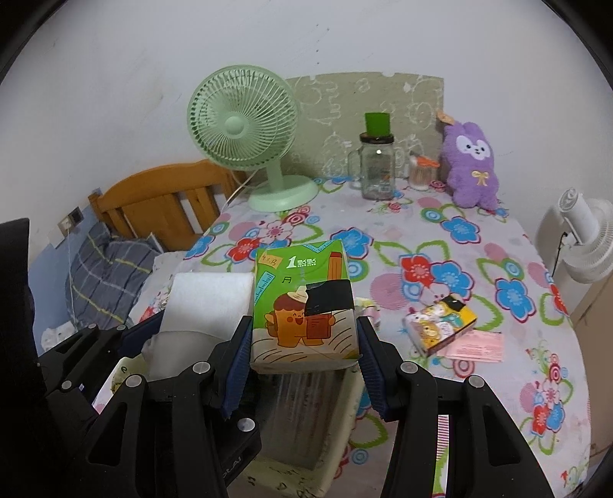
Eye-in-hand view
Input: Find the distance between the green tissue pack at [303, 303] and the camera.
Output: 4.4 inches.
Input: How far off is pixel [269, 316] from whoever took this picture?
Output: 4.3 inches.
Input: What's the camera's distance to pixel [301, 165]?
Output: 24.0 inches.
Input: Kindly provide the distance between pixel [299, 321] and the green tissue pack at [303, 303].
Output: 0.4 inches.
